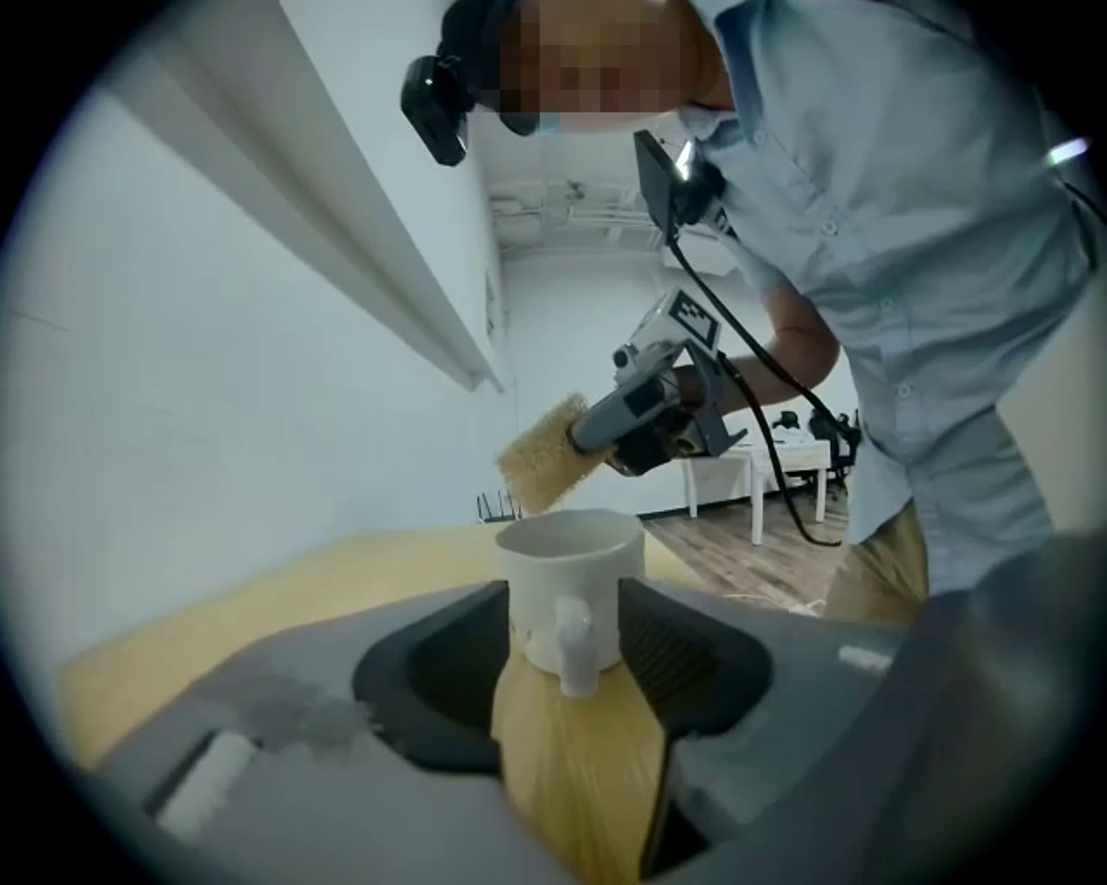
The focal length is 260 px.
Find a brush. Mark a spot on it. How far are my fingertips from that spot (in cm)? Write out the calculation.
Where the fingertips would meet: at (577, 566), depth ≈ 11.0 cm
Brush: at (540, 465), depth ≈ 17.5 cm
Forward = object depth − fingertip depth = 17.5 − 11.0 = 6.5 cm
Right of the fingertips ≈ -2.1 cm
Down from the fingertips ≈ -4.0 cm
Total distance = √(forward² + right² + down²) = √(6.5² + (-2.1)² + (-4.0)²) = 7.9 cm
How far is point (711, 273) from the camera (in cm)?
245.1
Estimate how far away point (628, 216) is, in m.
1.943
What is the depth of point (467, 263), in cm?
111.5
